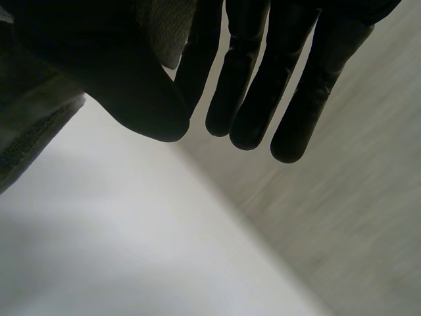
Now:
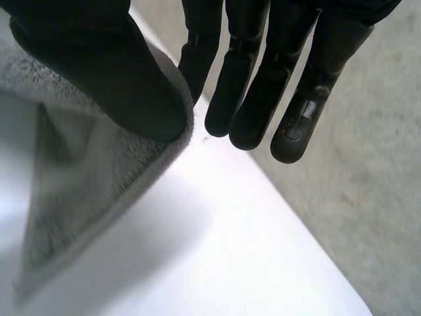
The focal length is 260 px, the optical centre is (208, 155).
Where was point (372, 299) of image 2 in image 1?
out of view
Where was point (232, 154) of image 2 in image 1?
[280, 284]
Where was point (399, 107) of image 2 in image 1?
out of view
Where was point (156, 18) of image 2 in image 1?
[192, 148]
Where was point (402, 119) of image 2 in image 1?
out of view
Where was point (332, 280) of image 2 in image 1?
out of view
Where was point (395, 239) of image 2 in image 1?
out of view
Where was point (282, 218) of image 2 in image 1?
out of view
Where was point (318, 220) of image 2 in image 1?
out of view
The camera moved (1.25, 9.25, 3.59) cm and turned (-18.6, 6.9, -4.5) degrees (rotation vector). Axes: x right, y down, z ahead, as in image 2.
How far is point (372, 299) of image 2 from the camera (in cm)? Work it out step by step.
Match in image 1: out of view, so can't triangulate
Depth by eye ≈ 54.9 cm
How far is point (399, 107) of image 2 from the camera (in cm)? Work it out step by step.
Match in image 1: out of view, so can't triangulate
Depth by eye ≈ 49.2 cm
